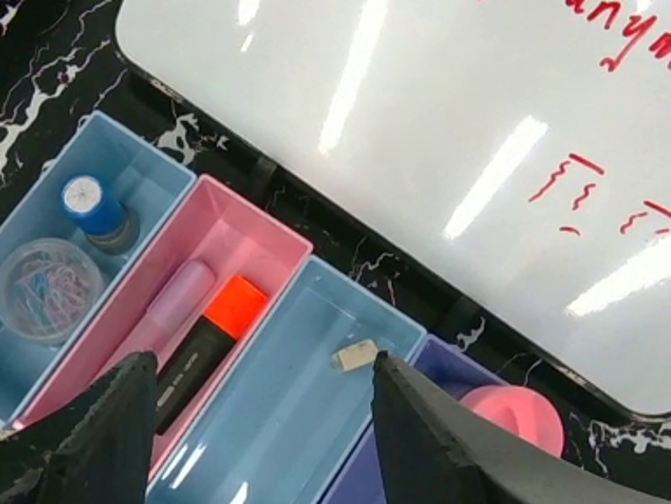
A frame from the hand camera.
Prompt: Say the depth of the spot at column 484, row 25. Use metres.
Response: 0.366 metres from the camera.

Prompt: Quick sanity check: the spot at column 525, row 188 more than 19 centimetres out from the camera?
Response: yes

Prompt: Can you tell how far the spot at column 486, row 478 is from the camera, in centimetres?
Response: 8.2 centimetres from the camera.

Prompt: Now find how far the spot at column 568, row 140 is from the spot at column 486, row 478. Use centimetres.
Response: roughly 31.8 centimetres

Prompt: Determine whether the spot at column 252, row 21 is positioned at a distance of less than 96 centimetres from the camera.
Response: yes

